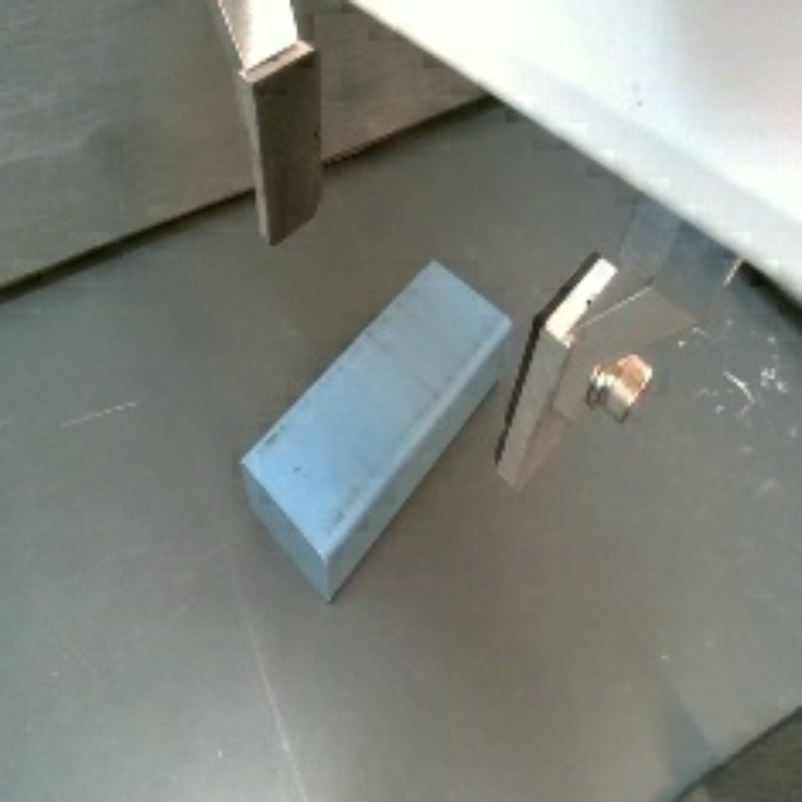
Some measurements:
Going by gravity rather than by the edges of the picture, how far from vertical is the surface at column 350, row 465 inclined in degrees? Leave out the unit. 89
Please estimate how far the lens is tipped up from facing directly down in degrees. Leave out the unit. 39
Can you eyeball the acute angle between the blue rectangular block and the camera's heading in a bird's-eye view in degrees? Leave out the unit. 36
